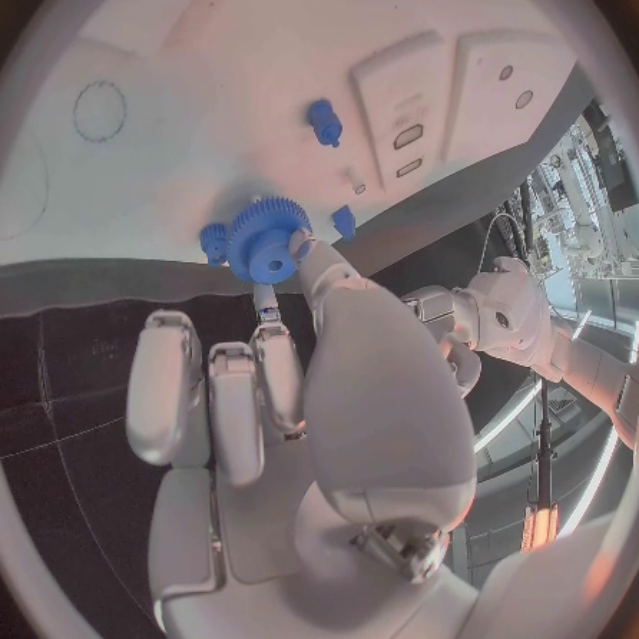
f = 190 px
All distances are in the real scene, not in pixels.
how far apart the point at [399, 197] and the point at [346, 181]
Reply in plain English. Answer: 9.3cm
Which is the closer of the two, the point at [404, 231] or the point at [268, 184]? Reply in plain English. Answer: The point at [268, 184] is closer to the camera.
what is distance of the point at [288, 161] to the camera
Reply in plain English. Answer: 10.6cm, roughly.
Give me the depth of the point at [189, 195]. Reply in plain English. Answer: Somewhere near 9.0cm.
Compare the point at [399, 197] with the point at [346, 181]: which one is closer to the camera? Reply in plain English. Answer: Pretty sure it's the point at [346, 181].
